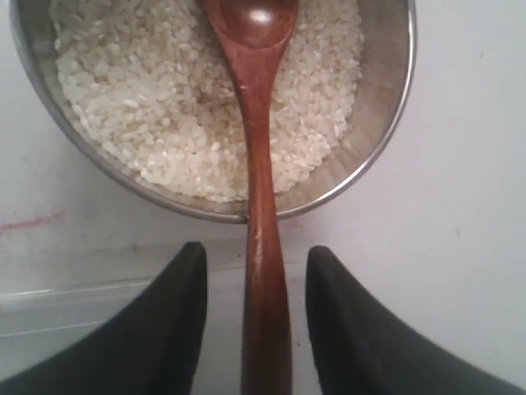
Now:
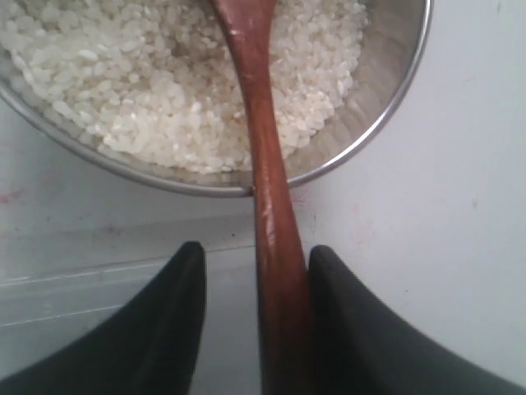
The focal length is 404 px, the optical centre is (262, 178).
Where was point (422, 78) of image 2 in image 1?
[411, 121]
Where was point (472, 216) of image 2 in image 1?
[455, 246]
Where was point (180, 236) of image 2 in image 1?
hidden
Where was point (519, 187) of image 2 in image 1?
[499, 220]
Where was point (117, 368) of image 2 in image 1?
on the gripper
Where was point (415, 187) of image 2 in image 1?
[403, 217]
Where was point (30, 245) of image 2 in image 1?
[67, 260]
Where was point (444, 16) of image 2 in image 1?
[431, 66]
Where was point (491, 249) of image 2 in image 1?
[472, 276]
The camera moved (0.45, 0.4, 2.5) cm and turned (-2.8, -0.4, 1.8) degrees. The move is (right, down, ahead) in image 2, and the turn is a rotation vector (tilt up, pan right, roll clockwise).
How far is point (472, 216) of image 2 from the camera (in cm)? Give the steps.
Match in image 1: (455, 246)
Lens distortion: small
Corrected for the turn = (455, 246) rotated by (2.8, 0.4, -1.8) degrees = (459, 220)
Disparity in x = 459 − 472 = -13 px
Pixels from centre = 459 − 262 = 197 px
Depth = (focal length × move right − pixels from centre × move ahead) / disparity = (404 × 0.45 − 197 × 2.5) / (-13) = (181.8 − 492.5) / (-13) = -310.7 / (-13) = 23.9 cm
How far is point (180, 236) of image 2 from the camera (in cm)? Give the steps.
Match in image 1: hidden, so can't triangulate
Estimated depth ≈ 16.9 cm
